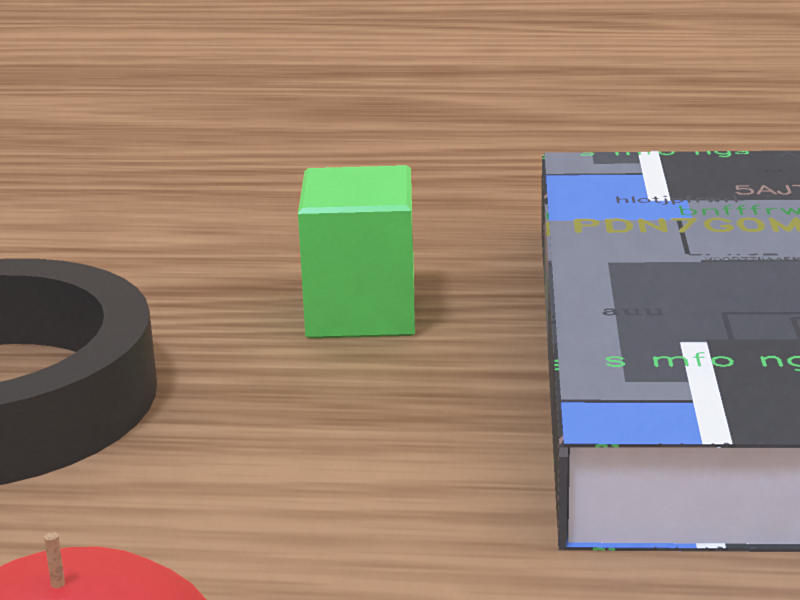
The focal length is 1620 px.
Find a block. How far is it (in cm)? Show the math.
Pixel: (357, 252)
Edges: (353, 167), (358, 336)
Span in pixels = sqrt((358 - 353)^2 + (336 - 167)^2) = 169 px
Actual span ≈ 5.5 cm
Depth = focal length * actual span / span in pixels = 1620 * 5.5 / 169 = 52.7 cm
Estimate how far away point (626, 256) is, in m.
0.49
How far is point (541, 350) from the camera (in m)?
0.50
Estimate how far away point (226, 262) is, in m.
0.57
